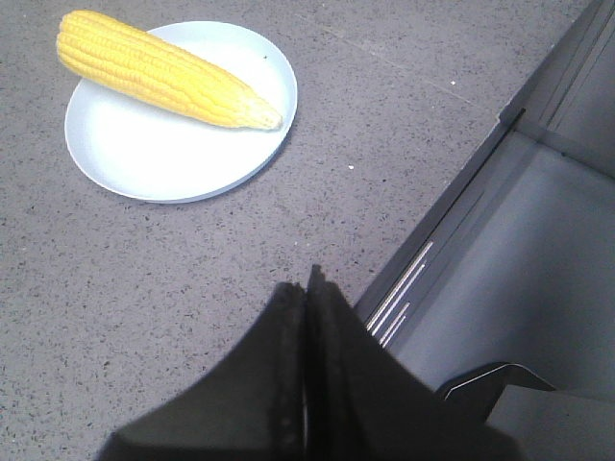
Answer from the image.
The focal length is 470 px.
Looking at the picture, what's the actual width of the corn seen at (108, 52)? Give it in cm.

The corn seen at (108, 52) has a width of 4.7 cm.

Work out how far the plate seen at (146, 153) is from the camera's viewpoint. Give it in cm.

The camera is separated from the plate seen at (146, 153) by 37.2 cm.

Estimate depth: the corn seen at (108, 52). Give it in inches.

The corn seen at (108, 52) sits 13.9 in from the camera.

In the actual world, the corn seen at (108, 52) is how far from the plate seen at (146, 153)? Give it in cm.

The distance separating the corn seen at (108, 52) and the plate seen at (146, 153) is roughly 7.8 cm.

